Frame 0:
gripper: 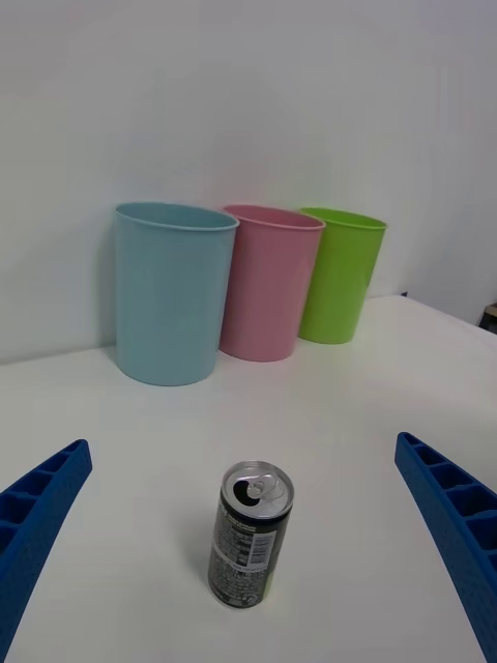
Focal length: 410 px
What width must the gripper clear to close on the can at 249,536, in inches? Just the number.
2.0
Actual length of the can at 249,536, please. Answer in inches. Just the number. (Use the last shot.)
4.4
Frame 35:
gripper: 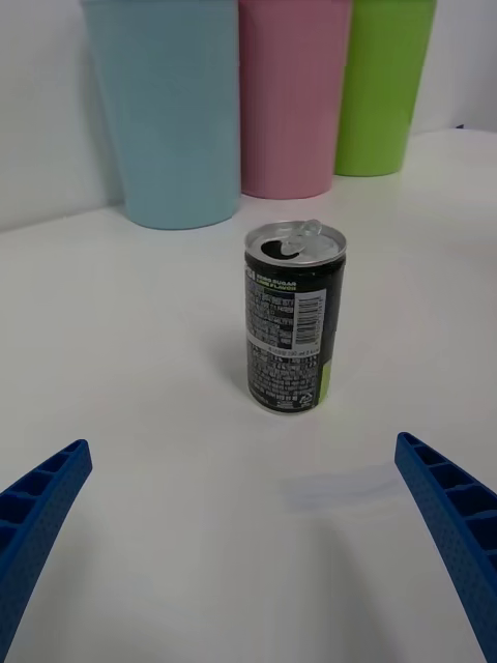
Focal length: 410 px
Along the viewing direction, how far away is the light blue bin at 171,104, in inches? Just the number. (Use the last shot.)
16.2
